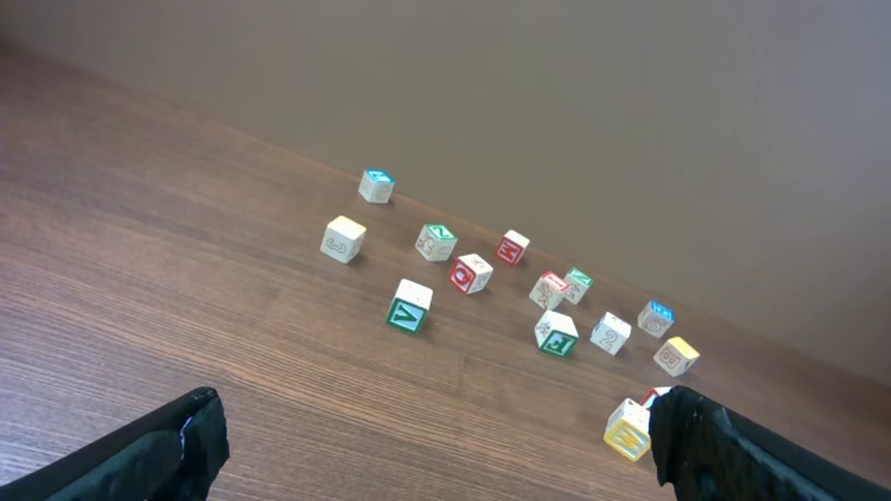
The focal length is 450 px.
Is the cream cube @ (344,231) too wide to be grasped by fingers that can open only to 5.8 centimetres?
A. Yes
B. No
B. No

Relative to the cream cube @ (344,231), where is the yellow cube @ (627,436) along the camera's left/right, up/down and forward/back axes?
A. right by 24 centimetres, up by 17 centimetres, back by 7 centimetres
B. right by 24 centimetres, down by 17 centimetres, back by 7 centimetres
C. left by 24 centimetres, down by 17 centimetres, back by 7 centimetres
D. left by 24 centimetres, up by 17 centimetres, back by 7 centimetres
B. right by 24 centimetres, down by 17 centimetres, back by 7 centimetres

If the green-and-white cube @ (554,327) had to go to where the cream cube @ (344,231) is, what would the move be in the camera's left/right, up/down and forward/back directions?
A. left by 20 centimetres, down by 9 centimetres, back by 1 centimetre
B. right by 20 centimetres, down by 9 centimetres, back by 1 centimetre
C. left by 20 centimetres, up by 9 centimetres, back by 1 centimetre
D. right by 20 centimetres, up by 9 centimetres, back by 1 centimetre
C. left by 20 centimetres, up by 9 centimetres, back by 1 centimetre

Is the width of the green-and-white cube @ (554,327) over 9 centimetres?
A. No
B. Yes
A. No

